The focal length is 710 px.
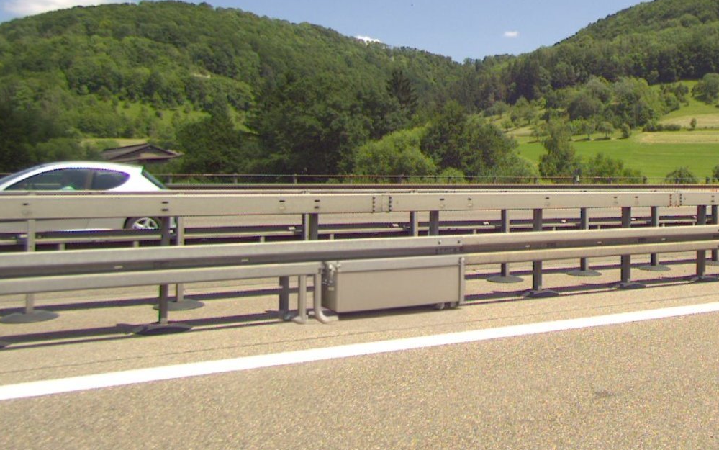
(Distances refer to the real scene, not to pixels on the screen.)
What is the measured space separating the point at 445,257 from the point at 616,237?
7.62 feet

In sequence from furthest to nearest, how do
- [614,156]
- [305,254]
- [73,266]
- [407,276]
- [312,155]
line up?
[312,155], [614,156], [407,276], [305,254], [73,266]

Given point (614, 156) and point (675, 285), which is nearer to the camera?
point (675, 285)

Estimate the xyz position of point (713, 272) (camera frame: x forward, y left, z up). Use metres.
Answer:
(9.11, -4.82, -0.66)

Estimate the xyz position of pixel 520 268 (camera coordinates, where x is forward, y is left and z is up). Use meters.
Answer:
(9.93, -2.28, -0.60)

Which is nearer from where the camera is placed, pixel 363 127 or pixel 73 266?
pixel 73 266

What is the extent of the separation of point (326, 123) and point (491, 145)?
1902 cm

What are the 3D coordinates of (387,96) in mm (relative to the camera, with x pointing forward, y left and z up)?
(78997, -3122, 13713)

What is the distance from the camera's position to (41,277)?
6.11 m

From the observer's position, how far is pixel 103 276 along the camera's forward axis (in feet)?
20.5

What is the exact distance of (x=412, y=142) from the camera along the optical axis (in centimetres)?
6531

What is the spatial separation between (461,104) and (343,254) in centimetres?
6199

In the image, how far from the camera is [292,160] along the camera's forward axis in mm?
82194

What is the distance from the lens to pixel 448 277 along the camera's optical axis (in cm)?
914

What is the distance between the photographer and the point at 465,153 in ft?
221

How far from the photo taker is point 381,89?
79.3m

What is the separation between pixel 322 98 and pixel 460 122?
18.6 metres

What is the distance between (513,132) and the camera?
76.5 meters

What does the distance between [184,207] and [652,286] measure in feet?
17.4

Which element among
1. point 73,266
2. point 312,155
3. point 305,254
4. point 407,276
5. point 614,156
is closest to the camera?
point 73,266

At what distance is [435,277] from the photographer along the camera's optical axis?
9250 mm

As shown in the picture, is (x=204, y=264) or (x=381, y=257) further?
(x=381, y=257)

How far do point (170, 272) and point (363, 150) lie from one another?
2403 inches
